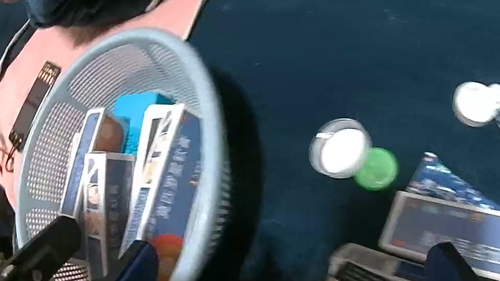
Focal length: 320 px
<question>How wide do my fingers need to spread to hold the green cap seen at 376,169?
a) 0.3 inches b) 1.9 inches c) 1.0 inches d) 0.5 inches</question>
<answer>c</answer>
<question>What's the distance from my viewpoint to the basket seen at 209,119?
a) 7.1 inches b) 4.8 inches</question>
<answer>a</answer>
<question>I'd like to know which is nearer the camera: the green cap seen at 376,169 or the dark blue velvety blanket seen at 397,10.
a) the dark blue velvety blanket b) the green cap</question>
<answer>b</answer>
